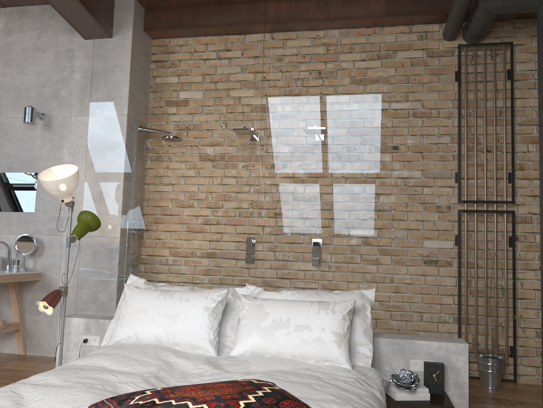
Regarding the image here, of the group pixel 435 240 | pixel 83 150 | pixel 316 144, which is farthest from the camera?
pixel 83 150

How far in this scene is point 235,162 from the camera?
146 inches

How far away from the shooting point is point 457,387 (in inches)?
121

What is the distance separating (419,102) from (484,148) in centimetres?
116

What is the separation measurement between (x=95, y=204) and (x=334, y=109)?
6.48ft

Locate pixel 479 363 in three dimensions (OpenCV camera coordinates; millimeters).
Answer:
(1668, 1283, 4000)

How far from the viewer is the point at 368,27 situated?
3608mm

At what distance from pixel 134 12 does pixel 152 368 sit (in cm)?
281

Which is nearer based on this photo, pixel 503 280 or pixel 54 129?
pixel 503 280

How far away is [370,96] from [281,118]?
0.66 meters

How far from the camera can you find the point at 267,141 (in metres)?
3.67

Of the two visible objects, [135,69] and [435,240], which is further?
[135,69]

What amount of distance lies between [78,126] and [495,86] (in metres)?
3.79

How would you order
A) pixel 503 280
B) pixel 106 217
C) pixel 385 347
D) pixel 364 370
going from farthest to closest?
pixel 503 280, pixel 106 217, pixel 385 347, pixel 364 370

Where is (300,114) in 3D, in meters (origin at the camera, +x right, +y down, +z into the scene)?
(0.21, -0.65, 3.64)

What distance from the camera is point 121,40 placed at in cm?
399

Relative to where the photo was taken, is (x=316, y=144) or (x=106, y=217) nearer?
(x=316, y=144)

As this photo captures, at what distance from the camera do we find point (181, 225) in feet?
12.2

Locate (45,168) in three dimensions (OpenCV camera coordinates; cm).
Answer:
(-215, -33, 472)

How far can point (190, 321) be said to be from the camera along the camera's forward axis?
3.01m

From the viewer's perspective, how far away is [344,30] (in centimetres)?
364

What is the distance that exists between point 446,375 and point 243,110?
228cm

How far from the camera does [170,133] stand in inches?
150
